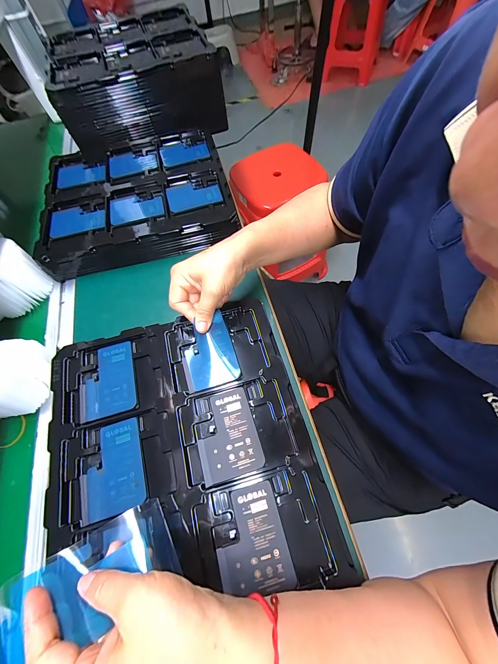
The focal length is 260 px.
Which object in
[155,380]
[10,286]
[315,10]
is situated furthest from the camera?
[315,10]

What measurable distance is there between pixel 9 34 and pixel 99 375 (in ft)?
2.46

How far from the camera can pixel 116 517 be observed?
0.871 feet

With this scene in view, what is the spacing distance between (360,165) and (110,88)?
49.5 centimetres

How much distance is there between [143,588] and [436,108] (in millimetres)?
381

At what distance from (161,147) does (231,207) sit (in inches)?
9.13

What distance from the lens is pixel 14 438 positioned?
0.34 meters

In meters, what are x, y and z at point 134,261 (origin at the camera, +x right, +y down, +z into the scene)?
(-0.192, -0.117, 0.443)

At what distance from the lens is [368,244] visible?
305 mm

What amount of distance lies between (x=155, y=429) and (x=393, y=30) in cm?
265.9

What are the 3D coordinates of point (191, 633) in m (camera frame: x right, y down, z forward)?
(-0.035, 0.184, 0.162)

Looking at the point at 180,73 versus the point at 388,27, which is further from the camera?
the point at 388,27

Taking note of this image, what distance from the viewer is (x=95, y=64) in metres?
0.52

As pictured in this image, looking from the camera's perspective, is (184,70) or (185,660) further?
(184,70)

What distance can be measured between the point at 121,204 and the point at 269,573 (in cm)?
54.2

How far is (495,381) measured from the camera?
0.16m

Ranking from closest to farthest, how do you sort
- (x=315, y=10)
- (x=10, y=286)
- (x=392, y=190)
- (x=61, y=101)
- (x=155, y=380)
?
1. (x=392, y=190)
2. (x=155, y=380)
3. (x=10, y=286)
4. (x=61, y=101)
5. (x=315, y=10)

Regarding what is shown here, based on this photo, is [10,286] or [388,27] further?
[388,27]

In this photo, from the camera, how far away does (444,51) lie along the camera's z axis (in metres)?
0.17

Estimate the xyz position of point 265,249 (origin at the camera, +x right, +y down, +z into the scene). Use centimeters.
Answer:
(2.1, -10.8, 34.7)

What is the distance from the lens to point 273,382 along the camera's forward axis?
31.5 centimetres

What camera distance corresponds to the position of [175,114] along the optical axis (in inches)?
21.21

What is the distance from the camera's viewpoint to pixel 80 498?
0.28 m
